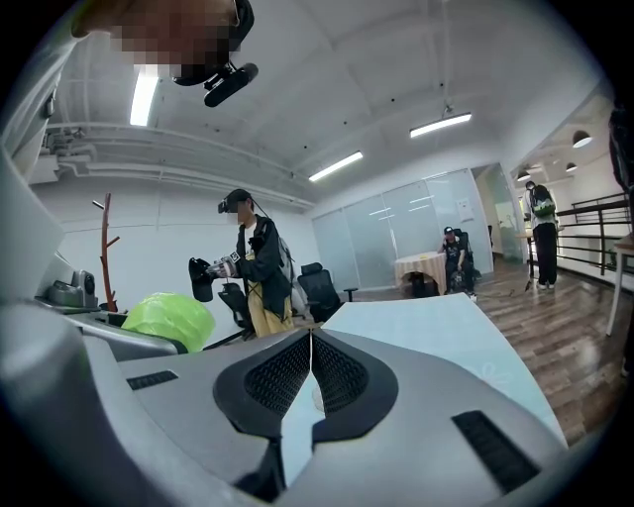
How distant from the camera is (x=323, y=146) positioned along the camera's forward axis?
3.002m

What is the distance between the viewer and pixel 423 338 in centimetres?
46.9

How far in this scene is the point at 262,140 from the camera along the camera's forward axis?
256.5 centimetres

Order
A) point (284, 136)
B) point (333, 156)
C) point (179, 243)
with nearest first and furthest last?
point (179, 243) < point (284, 136) < point (333, 156)

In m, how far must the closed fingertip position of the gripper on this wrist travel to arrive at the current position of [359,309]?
0.928

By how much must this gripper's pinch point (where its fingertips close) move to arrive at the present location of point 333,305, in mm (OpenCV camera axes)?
(261, 705, 1959)

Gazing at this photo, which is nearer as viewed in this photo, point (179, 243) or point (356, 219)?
point (179, 243)

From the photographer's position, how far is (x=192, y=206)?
2.112 meters

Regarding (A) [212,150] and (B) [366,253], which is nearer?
(A) [212,150]

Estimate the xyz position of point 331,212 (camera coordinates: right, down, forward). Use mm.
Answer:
(440, -1124, 4085)

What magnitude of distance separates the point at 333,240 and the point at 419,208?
2.291 metres

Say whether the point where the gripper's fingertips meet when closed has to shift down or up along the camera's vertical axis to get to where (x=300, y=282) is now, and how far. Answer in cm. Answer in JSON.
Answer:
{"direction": "down", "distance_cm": 38.8}

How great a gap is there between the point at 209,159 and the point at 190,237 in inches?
59.74

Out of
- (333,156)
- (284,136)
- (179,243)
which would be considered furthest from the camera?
(333,156)

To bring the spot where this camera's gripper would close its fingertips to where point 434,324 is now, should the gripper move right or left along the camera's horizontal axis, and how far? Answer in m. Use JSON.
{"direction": "right", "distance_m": 0.531}

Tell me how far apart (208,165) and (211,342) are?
313.3cm

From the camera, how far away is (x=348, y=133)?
2.655m

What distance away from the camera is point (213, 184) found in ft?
6.773

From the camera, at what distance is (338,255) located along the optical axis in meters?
4.068

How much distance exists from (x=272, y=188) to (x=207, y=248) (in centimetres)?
203.5

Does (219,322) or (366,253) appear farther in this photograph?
(366,253)

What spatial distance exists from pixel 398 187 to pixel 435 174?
90.0 centimetres

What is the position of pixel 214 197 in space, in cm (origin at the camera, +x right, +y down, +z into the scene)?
(-192.6, -105.1, 244.7)

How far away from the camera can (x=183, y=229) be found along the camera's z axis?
1.965 m

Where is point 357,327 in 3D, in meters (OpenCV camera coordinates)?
(0.215, 0.386, 0.712)

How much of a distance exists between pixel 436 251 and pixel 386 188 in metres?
1.822

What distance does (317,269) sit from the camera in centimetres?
228.9
